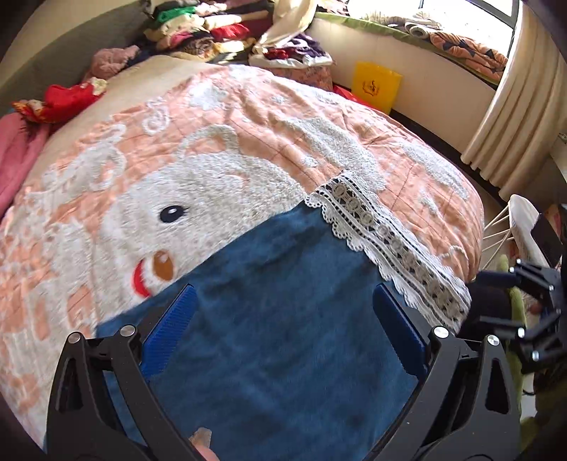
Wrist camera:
Depth of the yellow bag at (x=375, y=84) from the viewer? Tell me briefly.

About 111.5 centimetres from the camera.

What distance separates the spot at pixel (x=151, y=267) from the camera? Answer in a sentence.

The camera is 17.9 centimetres from the spot at pixel (x=151, y=267).

How far away from the viewer does the spot at pixel (x=203, y=391) sit? Tell me briefly.

Close to 11.7 centimetres.

